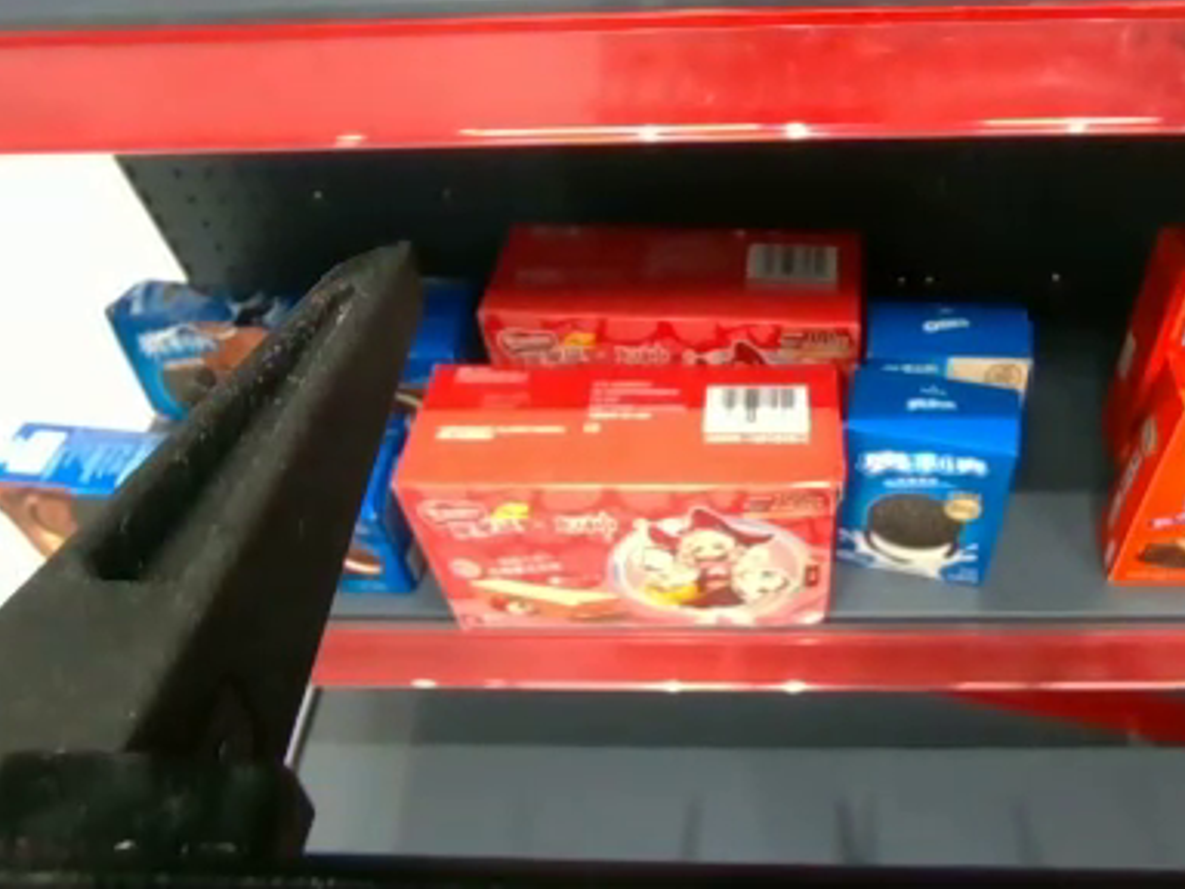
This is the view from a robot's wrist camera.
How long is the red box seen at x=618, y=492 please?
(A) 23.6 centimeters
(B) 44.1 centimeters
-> (A) 23.6 centimeters
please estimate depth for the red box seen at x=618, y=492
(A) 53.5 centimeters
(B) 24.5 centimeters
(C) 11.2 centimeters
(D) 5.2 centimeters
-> (A) 53.5 centimeters
